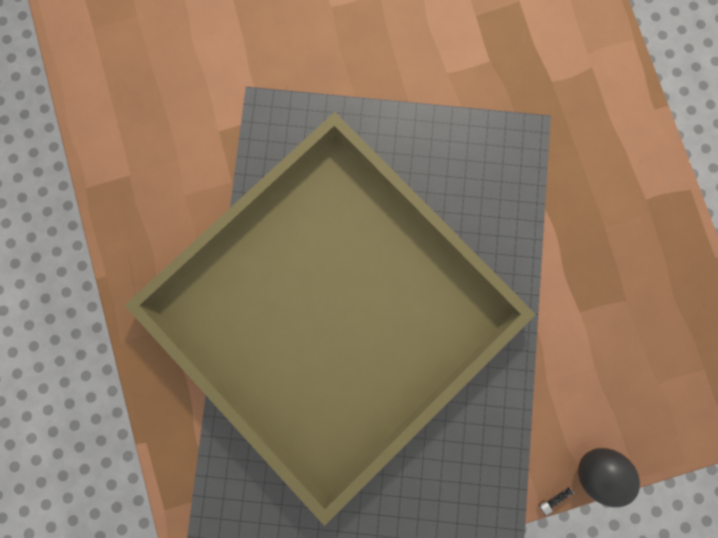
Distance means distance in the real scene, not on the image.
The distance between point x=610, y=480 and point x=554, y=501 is 4.9 centimetres.
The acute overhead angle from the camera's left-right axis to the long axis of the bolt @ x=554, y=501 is 32°.
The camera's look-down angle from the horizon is 85°.
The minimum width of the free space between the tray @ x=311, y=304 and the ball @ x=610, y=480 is 10.1 centimetres.
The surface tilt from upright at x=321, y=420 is 90°.
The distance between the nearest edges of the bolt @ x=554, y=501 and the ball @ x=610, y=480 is 0.9 centimetres.
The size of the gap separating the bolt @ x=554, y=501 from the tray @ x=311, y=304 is 10.8 centimetres.
